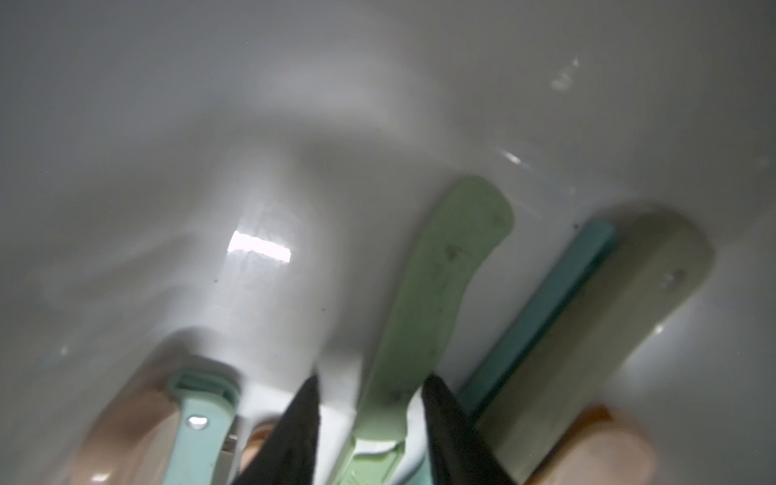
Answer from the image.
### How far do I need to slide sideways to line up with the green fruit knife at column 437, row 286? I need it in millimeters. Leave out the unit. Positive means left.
-16

